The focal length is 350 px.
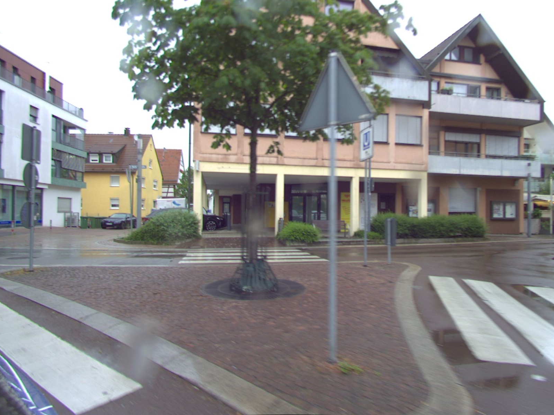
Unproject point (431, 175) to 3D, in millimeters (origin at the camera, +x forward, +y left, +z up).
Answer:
(21498, -9818, 1951)

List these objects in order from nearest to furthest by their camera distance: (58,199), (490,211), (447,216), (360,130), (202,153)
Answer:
(360,130) → (202,153) → (447,216) → (490,211) → (58,199)

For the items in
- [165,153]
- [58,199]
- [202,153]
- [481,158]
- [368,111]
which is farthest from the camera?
[165,153]

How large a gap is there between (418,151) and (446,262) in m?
9.96

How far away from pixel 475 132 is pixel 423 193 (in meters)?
7.50

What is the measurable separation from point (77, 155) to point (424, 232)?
31.7 meters

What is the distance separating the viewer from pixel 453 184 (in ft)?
71.2

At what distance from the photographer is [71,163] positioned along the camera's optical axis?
32923mm

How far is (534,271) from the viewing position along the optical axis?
340 inches

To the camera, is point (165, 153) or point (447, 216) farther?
point (165, 153)

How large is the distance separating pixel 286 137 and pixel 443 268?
10.3m

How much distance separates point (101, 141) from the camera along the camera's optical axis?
1853 inches

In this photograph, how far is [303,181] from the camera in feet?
69.9

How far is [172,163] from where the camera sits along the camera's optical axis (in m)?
61.1

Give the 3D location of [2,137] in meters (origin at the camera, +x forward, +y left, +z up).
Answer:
(24.42, 18.70, 4.70)

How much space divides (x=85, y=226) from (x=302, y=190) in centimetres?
1939

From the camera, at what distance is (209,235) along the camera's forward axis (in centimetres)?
1786

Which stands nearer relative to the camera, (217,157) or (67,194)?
(217,157)

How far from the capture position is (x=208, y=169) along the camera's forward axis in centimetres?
1632

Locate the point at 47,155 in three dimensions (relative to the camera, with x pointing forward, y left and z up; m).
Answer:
(29.25, 18.84, 4.20)

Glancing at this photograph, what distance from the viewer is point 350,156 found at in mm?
17631

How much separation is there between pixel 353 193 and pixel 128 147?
37.4 m

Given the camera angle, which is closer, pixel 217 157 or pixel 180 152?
pixel 217 157
